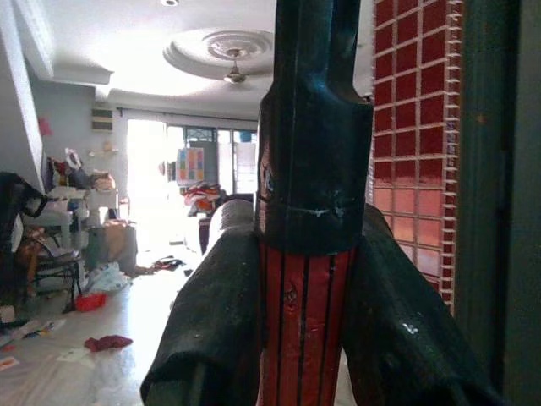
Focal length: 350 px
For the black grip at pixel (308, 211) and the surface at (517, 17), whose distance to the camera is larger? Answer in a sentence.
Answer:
The surface at (517, 17) lies farther out.
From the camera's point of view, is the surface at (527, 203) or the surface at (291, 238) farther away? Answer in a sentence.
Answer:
The surface at (527, 203), it's more distant.
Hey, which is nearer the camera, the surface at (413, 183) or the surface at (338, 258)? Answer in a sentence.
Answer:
The surface at (338, 258) sits closer.
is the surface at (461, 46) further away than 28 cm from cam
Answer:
yes
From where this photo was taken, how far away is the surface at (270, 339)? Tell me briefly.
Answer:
7.6 cm or so.
